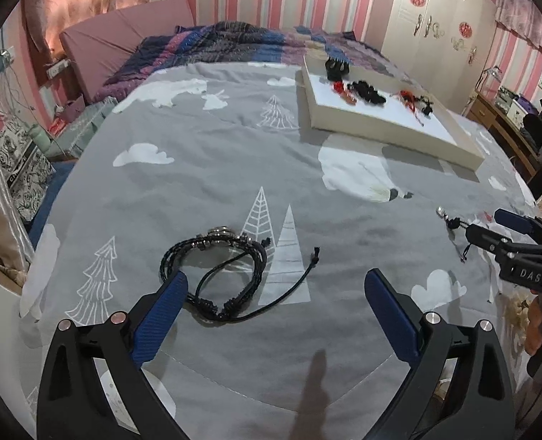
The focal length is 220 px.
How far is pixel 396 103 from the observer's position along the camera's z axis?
13.68 inches

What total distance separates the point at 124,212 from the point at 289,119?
21.9 cm

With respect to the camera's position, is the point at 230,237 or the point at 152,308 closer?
the point at 152,308

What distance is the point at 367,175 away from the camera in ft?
0.72

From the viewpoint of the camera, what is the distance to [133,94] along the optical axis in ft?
0.95

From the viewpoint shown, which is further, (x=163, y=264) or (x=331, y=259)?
(x=331, y=259)

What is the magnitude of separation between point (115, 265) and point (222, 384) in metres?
0.12

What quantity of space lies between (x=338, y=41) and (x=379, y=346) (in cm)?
242.5

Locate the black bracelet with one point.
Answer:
(218, 269)

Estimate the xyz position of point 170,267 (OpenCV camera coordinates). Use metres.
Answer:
(-0.071, 0.034, 0.143)

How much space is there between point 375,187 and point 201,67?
1.293ft

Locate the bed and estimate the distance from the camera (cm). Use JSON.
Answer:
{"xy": [211, 155], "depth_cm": 21.3}

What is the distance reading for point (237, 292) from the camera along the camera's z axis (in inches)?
5.67

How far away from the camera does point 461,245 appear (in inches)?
7.03

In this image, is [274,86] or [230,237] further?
[274,86]

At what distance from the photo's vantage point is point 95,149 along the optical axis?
0.21 metres

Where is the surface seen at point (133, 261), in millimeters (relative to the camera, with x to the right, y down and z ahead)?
(-106, 33, 145)

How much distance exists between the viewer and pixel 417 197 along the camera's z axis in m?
0.21

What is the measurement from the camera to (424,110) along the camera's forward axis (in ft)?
1.13
